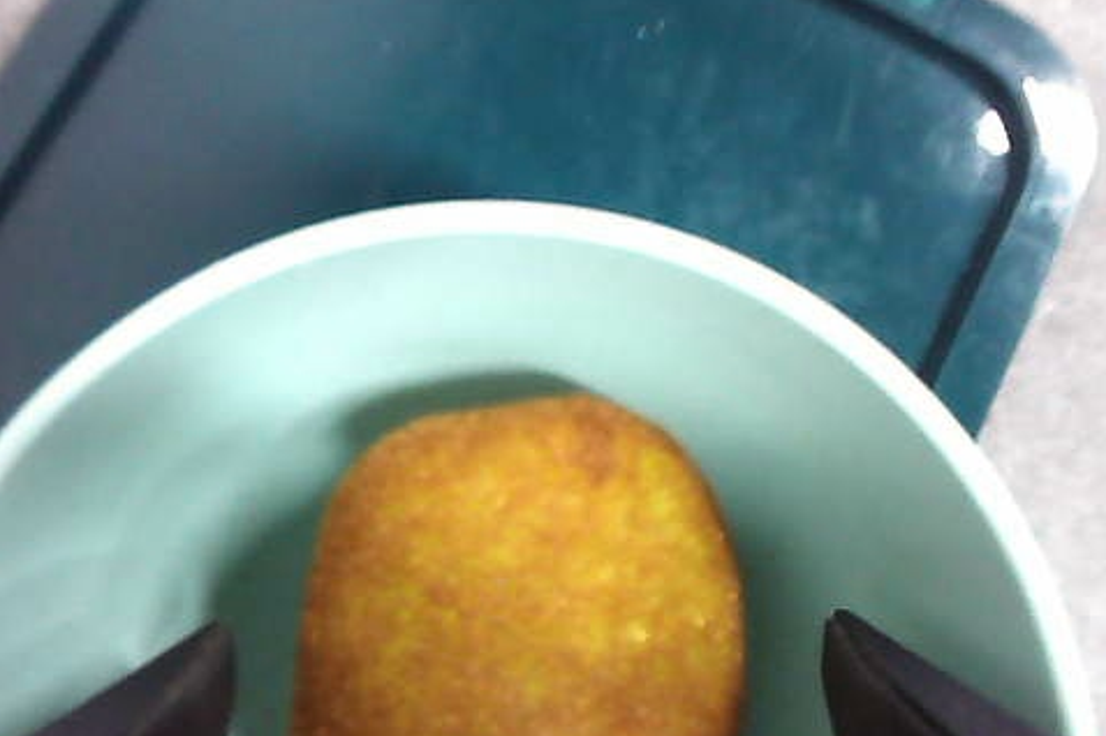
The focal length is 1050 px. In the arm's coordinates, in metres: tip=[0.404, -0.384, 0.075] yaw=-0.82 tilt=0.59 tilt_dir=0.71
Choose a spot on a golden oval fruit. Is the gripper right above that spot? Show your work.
Golden oval fruit: pixel (517, 670)
Where the gripper would land: (541, 647)
Gap right in the image ≈ -0.003 m
Gap up in the image ≈ -0.002 m
Image right, in the arm's axes = (cos(yaw), sin(yaw)) = (cos(-0.82), sin(-0.82)) = (0.682, -0.731)
Image up, in the arm's axes = (-sin(yaw), cos(yaw)) = (0.731, 0.682)
Move = gap right × image right + gap up × image up = -0.003 × (0.682, -0.731) + (-0.002) × (0.731, 0.682) = (-0.004, 0.001) m
Target = tip + move = (0.404, -0.384) + (-0.004, 0.001) = (0.400, -0.383) m
Length of the move = √((-0.004)² + 0.001²) = 0.004 m
Lined up (within 0.02 m)? 0.004 < 0.02, so yes
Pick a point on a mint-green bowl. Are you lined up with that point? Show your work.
Mint-green bowl: pixel (121, 512)
Where the gripper would land: (541, 647)
Gap right in the image ≈ -0.049 m
Gap up in the image ≈ 0.016 m
Image right, in the arm's axes = (cos(yaw), sin(yaw)) = (cos(-0.82), sin(-0.82)) = (0.682, -0.731)
Image up, in the arm's axes = (-sin(yaw), cos(yaw)) = (0.731, 0.682)
Move = gap right × image right + gap up × image up = -0.049 × (0.682, -0.731) + 0.016 × (0.731, 0.682) = (-0.022, 0.047) m
Target = tip + move = (0.404, -0.384) + (-0.022, 0.047) = (0.382, -0.337) m
Length of the move = √((-0.022)² + 0.047²) = 0.052 m
Lined up (within 0.02 m)? 0.052 ≥ 0.02, so no
